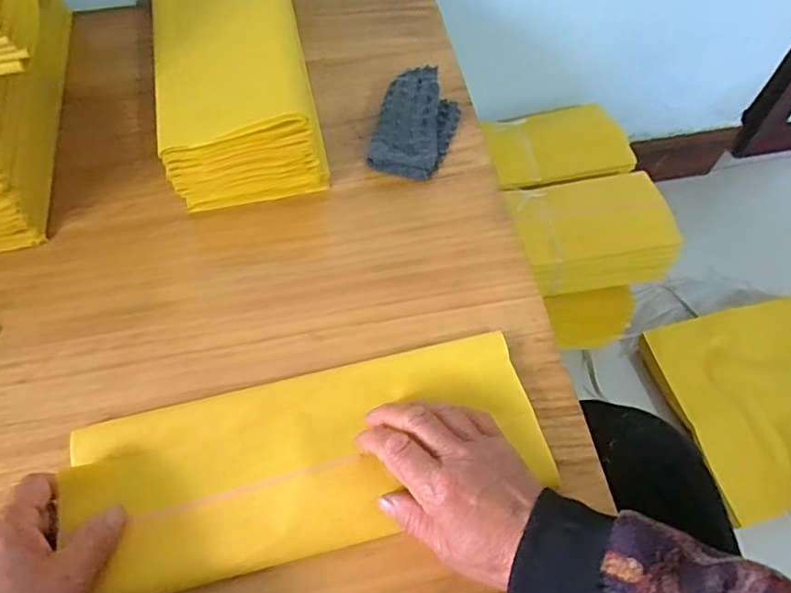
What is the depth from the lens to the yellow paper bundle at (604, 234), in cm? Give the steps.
Opposite edges: (522, 245), (676, 221)
Real size parallel to the image plane ~ 20.7 cm
Size in pixels = sqrt((676 - 522)**2 + (245 - 221)**2) = 156 px
Focal length ~ 560 px
Depth = focal length * real size / size in pixels = 560 * 20.7 / 156 = 74.3 cm
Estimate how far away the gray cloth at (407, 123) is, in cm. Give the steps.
Opposite edges: (434, 66), (400, 177)
Real size parallel to the image plane ~ 10.8 cm
Size in pixels = sqrt((434 - 400)**2 + (177 - 66)**2) = 116 px
Depth = focal length * real size / size in pixels = 560 * 10.8 / 116 = 52.1 cm
